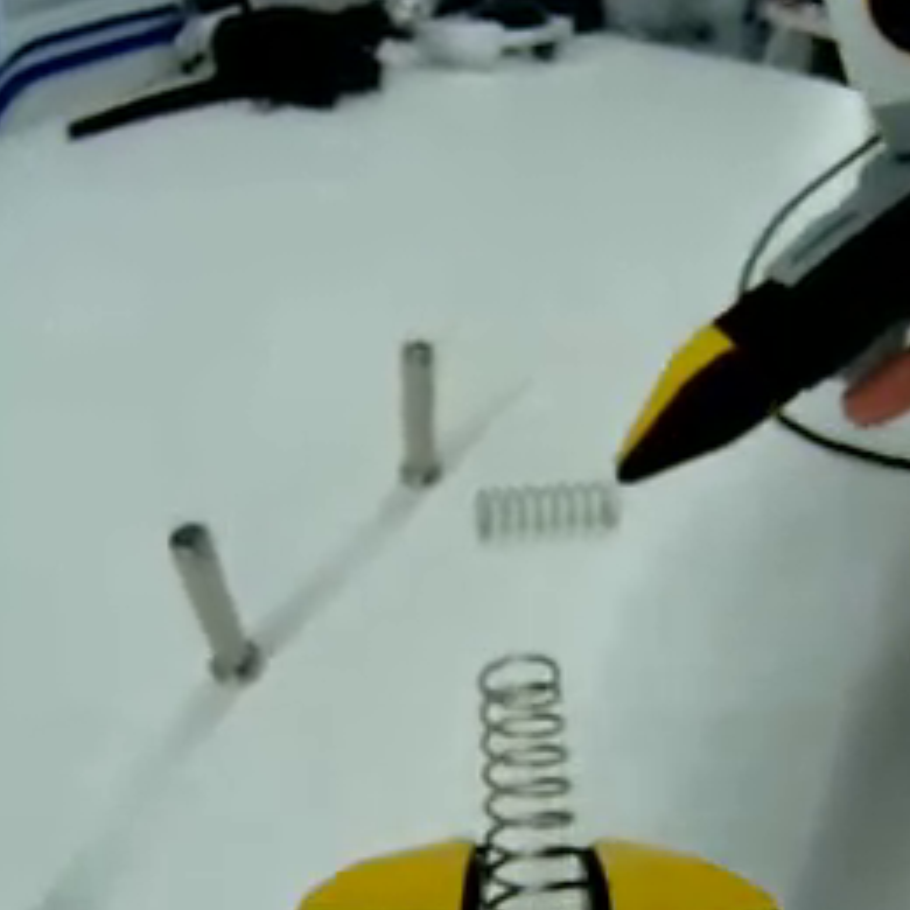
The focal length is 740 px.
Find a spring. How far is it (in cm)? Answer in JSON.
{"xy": [579, 505], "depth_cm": 28.2}
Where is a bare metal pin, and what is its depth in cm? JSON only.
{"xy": [236, 656], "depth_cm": 20.9}
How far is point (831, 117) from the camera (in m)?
0.98
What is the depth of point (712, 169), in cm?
64.3
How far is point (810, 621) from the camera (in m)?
0.24
